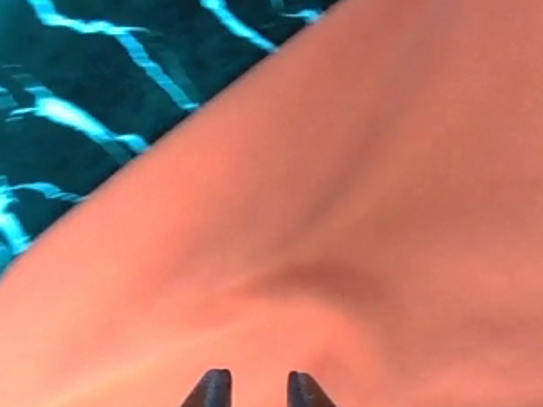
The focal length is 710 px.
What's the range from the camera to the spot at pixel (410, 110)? 5.4 in
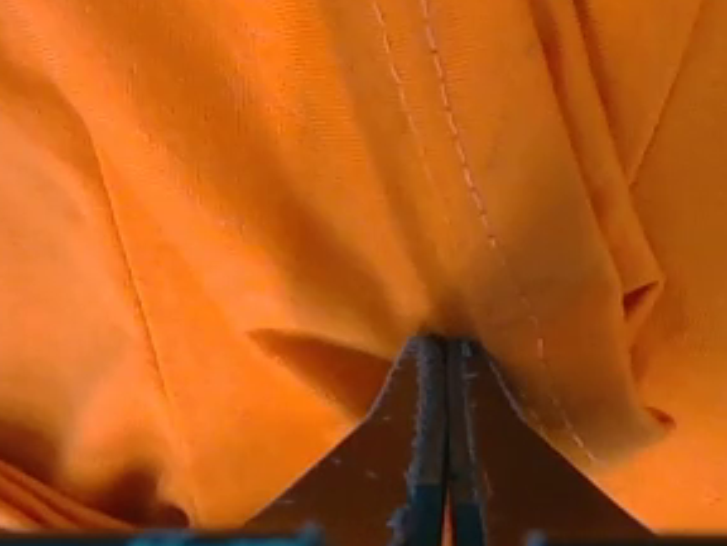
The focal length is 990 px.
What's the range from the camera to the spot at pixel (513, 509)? 3.3 in
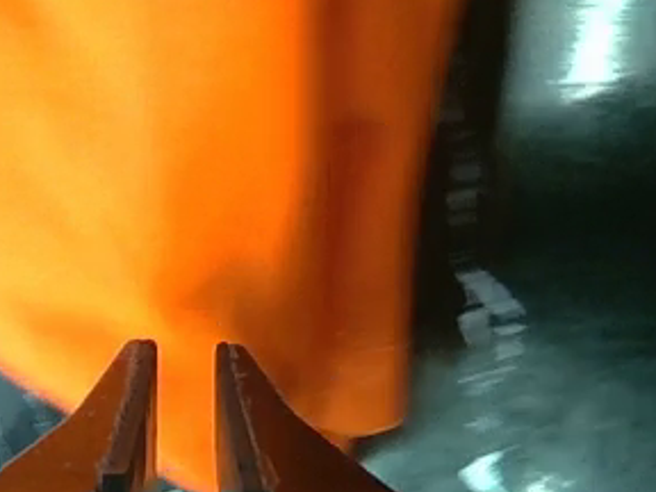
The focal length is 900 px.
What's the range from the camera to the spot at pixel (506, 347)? 5.6 in
